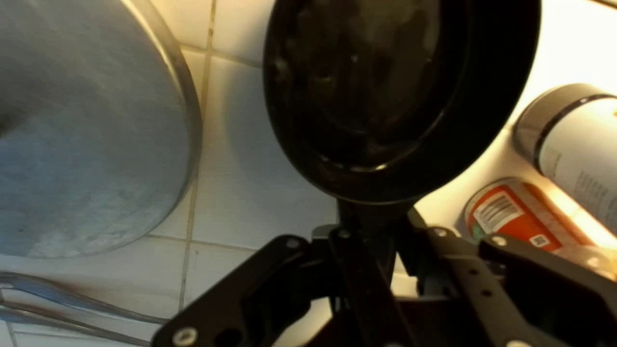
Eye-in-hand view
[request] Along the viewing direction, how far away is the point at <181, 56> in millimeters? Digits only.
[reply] 140
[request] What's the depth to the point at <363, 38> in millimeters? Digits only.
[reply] 143
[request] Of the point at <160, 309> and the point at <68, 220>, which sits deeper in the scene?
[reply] point at <160, 309>
